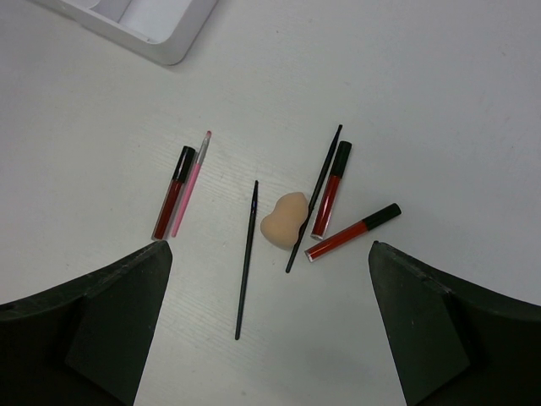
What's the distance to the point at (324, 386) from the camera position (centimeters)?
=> 32
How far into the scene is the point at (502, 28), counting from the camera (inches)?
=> 14
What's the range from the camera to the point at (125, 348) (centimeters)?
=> 10
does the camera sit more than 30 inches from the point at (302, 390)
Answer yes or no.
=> No.
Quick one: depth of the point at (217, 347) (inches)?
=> 13
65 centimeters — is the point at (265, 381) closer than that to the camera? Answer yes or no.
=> Yes.
